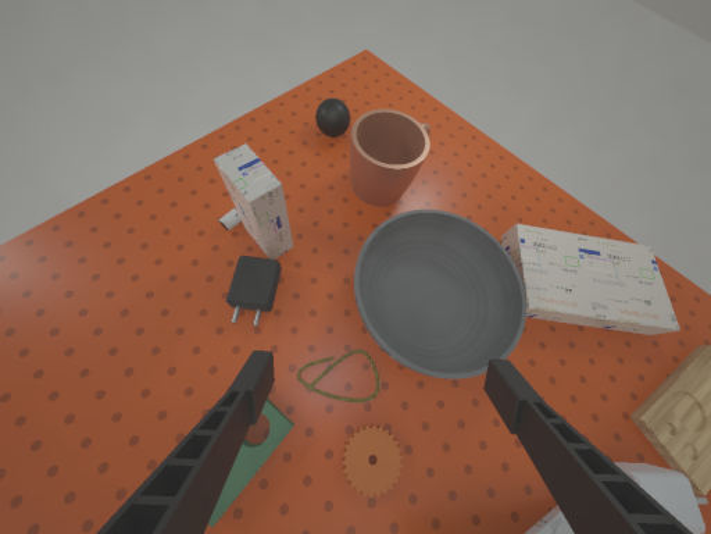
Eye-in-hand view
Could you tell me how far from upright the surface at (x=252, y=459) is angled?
90°

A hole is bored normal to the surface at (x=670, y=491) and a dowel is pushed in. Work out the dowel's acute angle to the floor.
90°

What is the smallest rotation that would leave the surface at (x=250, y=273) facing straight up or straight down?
0°

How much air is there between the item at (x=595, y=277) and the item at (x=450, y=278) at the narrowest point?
0.6 in

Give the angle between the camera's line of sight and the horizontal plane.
66°

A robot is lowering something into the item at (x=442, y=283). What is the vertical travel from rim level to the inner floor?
1.7 in

